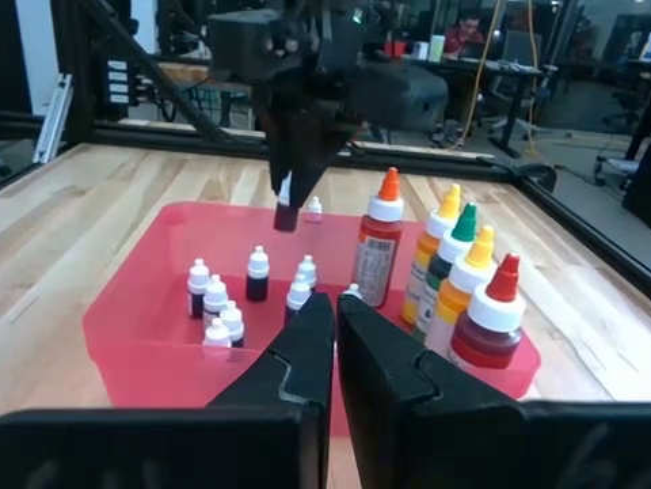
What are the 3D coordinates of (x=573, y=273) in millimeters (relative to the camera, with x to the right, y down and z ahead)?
(269, 32, 498)

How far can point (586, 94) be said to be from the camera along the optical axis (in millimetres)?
3928

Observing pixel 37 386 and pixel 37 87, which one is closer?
pixel 37 386

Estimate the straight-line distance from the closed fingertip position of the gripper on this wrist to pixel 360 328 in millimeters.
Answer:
24

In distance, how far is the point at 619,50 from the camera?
375.8cm

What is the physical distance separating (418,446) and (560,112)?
4627mm

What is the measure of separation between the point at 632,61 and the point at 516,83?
100.6 centimetres

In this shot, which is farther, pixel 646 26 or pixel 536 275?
pixel 646 26

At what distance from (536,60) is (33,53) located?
3.593 meters

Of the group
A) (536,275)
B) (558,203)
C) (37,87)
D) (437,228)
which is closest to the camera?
(437,228)

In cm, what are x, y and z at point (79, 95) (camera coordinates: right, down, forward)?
(-39.7, -23.9, 69.1)

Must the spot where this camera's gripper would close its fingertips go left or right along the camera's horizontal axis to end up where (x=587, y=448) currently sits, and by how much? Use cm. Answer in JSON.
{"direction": "right", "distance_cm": 1.8}

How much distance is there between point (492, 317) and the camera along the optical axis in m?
0.239

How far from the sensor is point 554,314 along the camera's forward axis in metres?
0.418

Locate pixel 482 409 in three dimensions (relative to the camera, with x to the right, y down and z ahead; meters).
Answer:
(0.014, 0.015, 0.040)

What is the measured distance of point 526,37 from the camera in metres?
3.564

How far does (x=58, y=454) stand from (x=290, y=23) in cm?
26.0

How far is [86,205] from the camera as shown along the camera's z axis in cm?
50.3

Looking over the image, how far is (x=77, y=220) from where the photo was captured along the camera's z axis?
1.539 feet

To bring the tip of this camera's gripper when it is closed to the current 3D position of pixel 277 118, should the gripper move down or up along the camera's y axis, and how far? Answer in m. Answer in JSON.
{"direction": "up", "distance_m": 0.109}

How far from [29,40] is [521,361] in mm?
3192

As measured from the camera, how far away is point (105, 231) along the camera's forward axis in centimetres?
45.5

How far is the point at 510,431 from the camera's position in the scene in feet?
0.122

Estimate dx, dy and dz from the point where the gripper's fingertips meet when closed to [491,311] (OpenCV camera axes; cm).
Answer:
(8.3, 1.7, 13.0)

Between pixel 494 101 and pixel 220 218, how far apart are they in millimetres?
3955

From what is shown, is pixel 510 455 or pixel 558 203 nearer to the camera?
pixel 510 455

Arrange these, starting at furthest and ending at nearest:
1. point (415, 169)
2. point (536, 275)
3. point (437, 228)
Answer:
1. point (415, 169)
2. point (536, 275)
3. point (437, 228)
